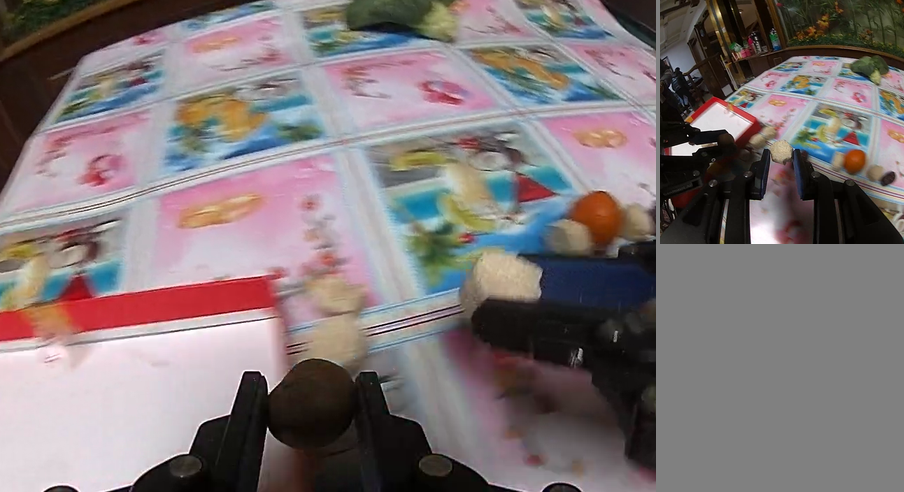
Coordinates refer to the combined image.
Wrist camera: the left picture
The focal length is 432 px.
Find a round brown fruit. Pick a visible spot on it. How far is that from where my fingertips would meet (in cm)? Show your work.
Where the fingertips would meet: pixel (309, 384), depth ≈ 13.1 cm
Round brown fruit: pixel (313, 406), depth ≈ 11.1 cm
Ahead = object depth − fingertip depth = 11.1 − 13.1 = -2.0 cm
Right of the fingertips ≈ 0.1 cm
Down from the fingertips ≈ 0.1 cm
Total distance = √(ahead² + right² + down²) = √((-2.0)² + 0.1² + 0.1²) = 2.0 cm
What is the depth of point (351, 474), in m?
0.157
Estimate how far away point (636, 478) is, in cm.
12.8
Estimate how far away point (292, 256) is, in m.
0.233
